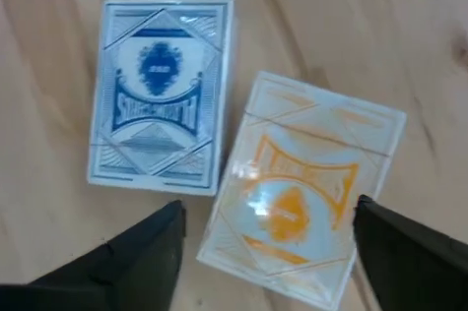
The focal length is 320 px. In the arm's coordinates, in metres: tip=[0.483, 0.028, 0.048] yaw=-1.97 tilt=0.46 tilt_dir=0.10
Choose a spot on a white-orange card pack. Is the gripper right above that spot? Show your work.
White-orange card pack: at (315, 146)
Going straight down, the gripper lands at: (285, 207)
Gap right in the picture ~ 0.013 m
Gap up in the picture ~ 0.027 m
Picture right, in the arm's axes = (cos(yaw), sin(yaw)) = (cos(-1.97), sin(-1.97)) = (-0.389, -0.921)
Picture up, in the arm's axes = (-sin(yaw), cos(yaw)) = (0.921, -0.389)
Move = gap right * picture right + gap up * picture up = 0.013 * (-0.389, -0.921) + 0.027 * (0.921, -0.389) = (0.020, -0.022) m
New position = tip + move = (0.483, 0.028) + (0.020, -0.022) = (0.503, 0.006) m
Length of the move = sqrt(0.020**2 + (-0.022)**2) = 0.030 m
Lined up (within 0.02 m)? 0.030 >= 0.02, so no
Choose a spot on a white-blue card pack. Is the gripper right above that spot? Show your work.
White-blue card pack: at (166, 37)
Going straight down, the gripper lands at: (285, 207)
Gap right in the picture ~ -0.055 m
Gap up in the picture ~ 0.079 m
Picture right, in the arm's axes = (cos(yaw), sin(yaw)) = (cos(-1.97), sin(-1.97)) = (-0.389, -0.921)
Picture up, in the arm's axes = (-sin(yaw), cos(yaw)) = (0.921, -0.389)
Move = gap right * picture right + gap up * picture up = -0.055 * (-0.389, -0.921) + 0.079 * (0.921, -0.389) = (0.094, 0.020) m
New position = tip + move = (0.483, 0.028) + (0.094, 0.020) = (0.577, 0.048) m
Length of the move = sqrt(0.094**2 + 0.020**2) = 0.096 m
Lined up (within 0.02 m)? 0.096 >= 0.02, so no
